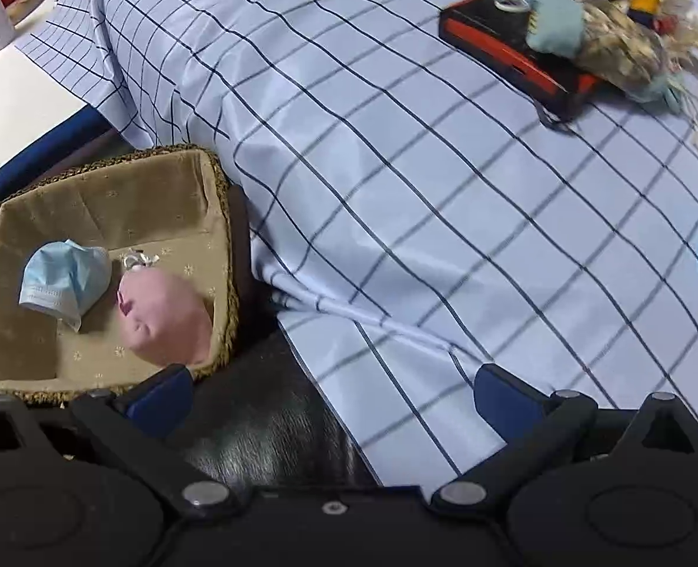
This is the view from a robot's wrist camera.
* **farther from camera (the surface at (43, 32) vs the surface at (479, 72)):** surface at (43, 32)
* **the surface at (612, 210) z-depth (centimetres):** 21.5
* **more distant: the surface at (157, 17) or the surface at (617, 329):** surface at (157, 17)
